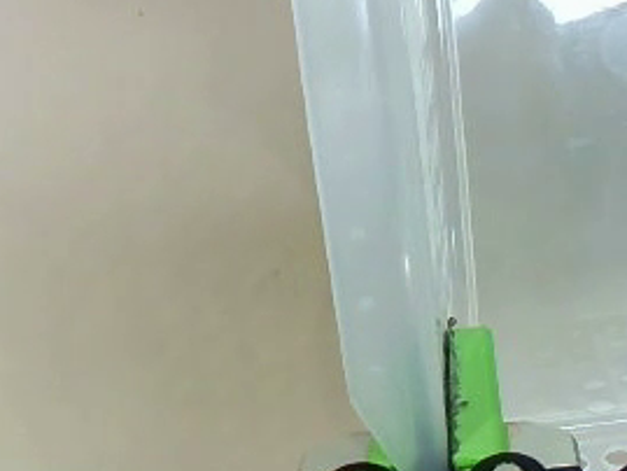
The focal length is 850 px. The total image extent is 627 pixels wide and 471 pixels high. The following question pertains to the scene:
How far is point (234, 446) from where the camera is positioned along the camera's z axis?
259 mm

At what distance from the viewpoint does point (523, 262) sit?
0.216 meters

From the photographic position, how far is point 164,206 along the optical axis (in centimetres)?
23.1

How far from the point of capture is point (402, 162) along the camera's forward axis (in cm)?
10.8

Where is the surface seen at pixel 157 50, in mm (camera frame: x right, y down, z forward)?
(-41, -47, 213)

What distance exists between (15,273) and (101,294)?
1.18 inches

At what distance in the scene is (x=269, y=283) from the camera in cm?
23.3

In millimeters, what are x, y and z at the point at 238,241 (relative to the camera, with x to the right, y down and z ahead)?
(-20, 2, 230)

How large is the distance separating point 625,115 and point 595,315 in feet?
0.181

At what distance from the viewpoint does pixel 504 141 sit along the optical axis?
20.5 cm

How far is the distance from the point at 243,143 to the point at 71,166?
5.3cm

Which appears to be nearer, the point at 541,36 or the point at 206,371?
the point at 541,36

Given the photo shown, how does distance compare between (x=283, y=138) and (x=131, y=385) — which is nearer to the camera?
(x=283, y=138)

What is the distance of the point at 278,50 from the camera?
206 millimetres

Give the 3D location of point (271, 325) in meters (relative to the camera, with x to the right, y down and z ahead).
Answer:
(-0.012, 0.025, 0.238)

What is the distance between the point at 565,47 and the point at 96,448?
0.637 ft

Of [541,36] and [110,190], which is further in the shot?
[110,190]

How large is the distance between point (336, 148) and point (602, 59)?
11.4 cm

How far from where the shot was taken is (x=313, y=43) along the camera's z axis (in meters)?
0.102

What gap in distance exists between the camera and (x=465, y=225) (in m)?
0.214
